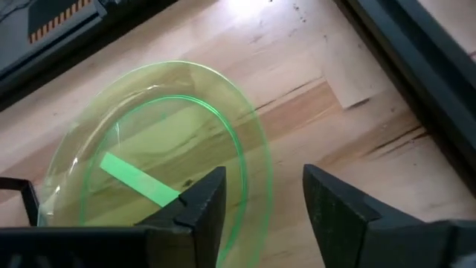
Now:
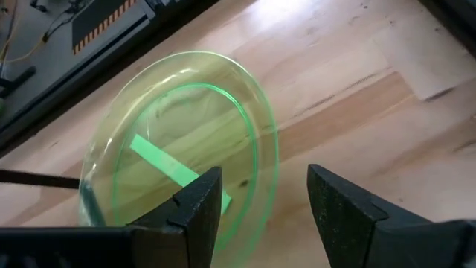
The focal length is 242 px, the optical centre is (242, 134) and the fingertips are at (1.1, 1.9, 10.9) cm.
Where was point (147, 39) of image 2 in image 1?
[100, 36]
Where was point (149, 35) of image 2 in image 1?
[101, 32]
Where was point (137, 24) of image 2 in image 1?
[89, 20]
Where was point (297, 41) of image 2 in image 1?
[245, 48]
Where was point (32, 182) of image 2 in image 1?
out of view
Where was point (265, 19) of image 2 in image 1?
[216, 25]
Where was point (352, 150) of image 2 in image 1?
[286, 150]
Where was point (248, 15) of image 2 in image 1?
[201, 19]
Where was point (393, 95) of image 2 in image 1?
[322, 103]
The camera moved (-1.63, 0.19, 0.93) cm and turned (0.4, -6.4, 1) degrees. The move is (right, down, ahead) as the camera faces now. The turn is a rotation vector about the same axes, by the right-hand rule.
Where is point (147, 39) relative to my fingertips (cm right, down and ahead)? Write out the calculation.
Match in image 1: (100, 36)
Lens distortion: small, but there's too little parallax to triangulate reliably
Estimated depth ≈ 20.8 cm
Right of the camera = (x - centre x) * depth / focal length = (147 - 242) * 20.8 / 242 = -8.2 cm
Down from the camera = (y - centre y) * depth / focal length = (39 - 134) * 20.8 / 242 = -8.2 cm
Offset = (right, down, depth) - fingertips = (-8.2, -8.2, 20.8) - (1.1, 1.9, 10.9) = (-9.3, -10.1, 9.9) cm
If I closed now, would that point be between the fingertips? no
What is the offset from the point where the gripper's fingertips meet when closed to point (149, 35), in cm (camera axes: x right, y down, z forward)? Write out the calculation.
Match in image 1: (101, 32)
Lens distortion: small
With the camera's turn undone = (101, 32) rotated by (-0.4, 6.4, -1) degrees = (134, 42)
Disparity in x = 134 - 149 = -15 px
Pixels from centre = 134 - 242 = -108 px
Depth = (focal length * move right - pixels from centre * move ahead) / disparity = (242 * (-1.63) - (-108) * 0.93) / (-15) = (-394.46 - (-100.44)) / (-15) = -294.02 / (-15) = 19.6 cm
Right of the camera ≈ -7.7 cm
Down from the camera ≈ -8.1 cm
Offset = (right, down, depth) - fingertips = (-7.7, -8.1, 19.6) - (1.1, 1.9, 10.9) = (-8.8, -10.0, 8.7) cm
If I closed now, would that point be between the fingertips? no
